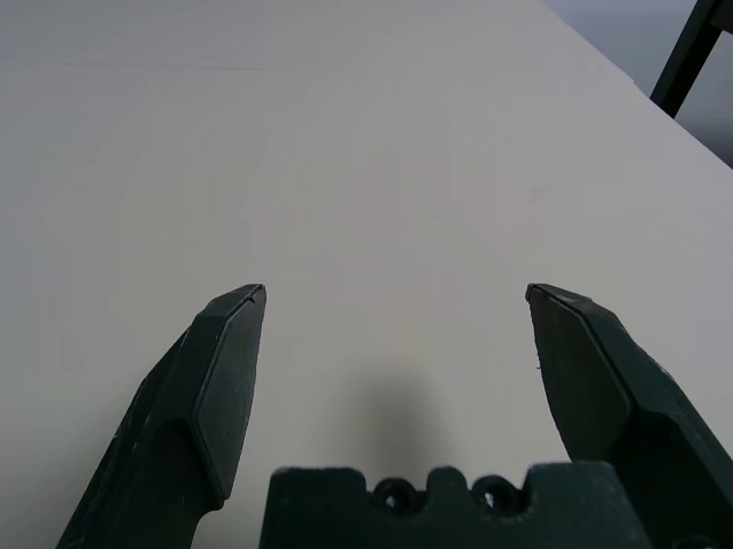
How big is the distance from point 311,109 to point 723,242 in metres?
0.289

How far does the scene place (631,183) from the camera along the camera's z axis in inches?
11.58

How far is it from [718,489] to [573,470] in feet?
0.076

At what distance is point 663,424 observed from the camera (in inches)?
2.97

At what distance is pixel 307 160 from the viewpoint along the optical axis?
30.2cm

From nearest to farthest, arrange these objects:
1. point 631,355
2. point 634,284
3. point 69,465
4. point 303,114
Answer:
point 631,355, point 69,465, point 634,284, point 303,114

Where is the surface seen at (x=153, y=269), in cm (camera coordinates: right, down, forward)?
(-10.4, -0.3, 21.9)

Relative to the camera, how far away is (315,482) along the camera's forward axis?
2.38 inches

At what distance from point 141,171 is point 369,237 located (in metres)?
0.157

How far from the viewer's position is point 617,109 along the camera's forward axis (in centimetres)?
37.6

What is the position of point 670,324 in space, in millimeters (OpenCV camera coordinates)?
(139, 23, 208)

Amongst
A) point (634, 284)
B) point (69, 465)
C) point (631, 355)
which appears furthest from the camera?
point (634, 284)

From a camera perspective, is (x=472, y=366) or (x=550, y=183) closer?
(x=472, y=366)

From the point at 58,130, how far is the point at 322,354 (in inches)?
11.29

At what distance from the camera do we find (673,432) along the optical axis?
0.242 ft

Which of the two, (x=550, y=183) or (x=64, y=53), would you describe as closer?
(x=550, y=183)

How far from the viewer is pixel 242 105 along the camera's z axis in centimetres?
36.5

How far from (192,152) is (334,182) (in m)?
0.104

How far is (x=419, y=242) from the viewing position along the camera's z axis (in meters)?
0.245

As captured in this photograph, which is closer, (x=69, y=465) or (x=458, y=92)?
(x=69, y=465)

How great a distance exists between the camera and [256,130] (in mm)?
332

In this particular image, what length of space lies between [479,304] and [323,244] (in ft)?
0.283

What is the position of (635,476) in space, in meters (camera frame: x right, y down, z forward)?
(0.048, 0.036, 0.081)
